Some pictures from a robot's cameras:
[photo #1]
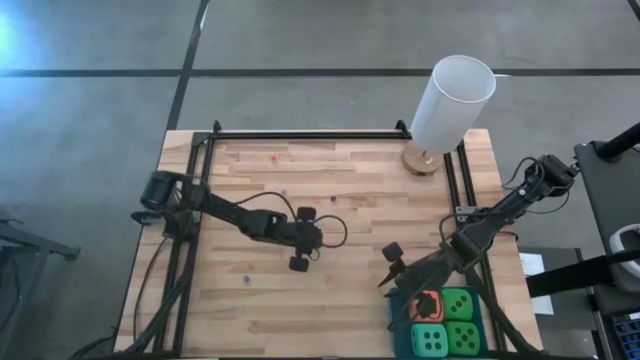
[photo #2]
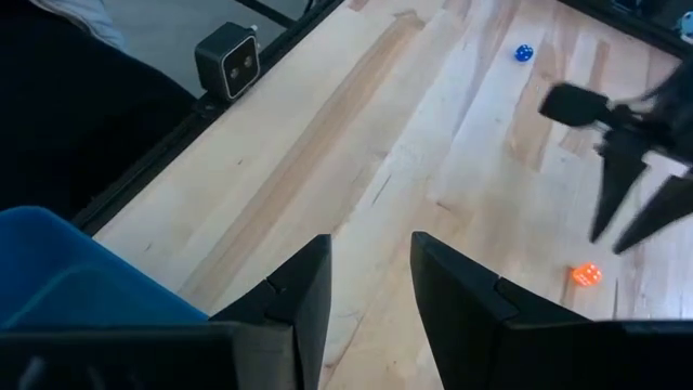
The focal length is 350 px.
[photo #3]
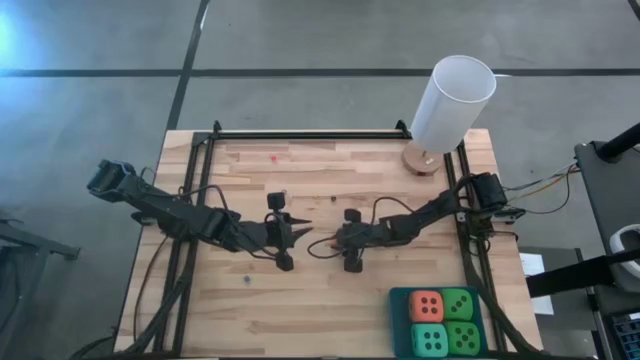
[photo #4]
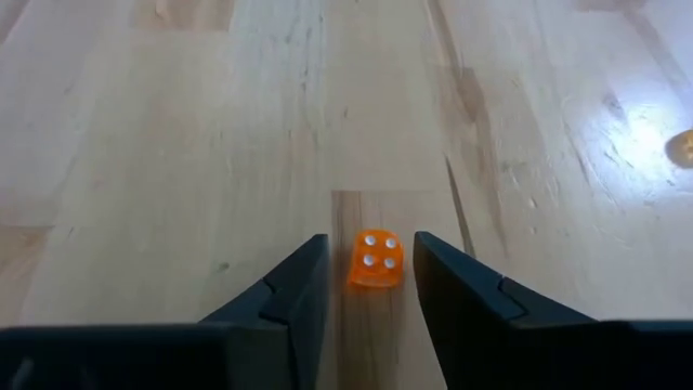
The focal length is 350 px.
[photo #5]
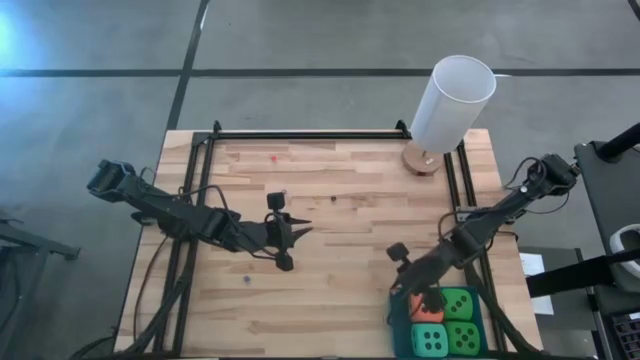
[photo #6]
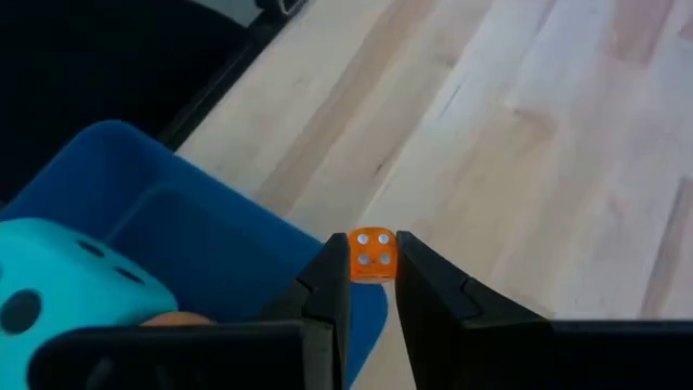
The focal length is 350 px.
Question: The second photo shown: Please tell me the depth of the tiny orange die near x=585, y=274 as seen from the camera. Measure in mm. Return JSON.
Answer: {"value_mm": 289}

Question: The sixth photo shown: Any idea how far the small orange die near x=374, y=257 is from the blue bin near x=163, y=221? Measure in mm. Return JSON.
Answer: {"value_mm": 190}

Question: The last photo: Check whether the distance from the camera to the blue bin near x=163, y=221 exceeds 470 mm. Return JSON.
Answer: {"value": false}

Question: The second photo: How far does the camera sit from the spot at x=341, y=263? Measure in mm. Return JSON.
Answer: {"value_mm": 261}

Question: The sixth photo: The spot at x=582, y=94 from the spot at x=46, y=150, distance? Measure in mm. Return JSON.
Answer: {"value_mm": 411}

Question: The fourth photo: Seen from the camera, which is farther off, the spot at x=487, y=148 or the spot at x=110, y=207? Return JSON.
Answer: {"value": "spot at x=487, y=148"}

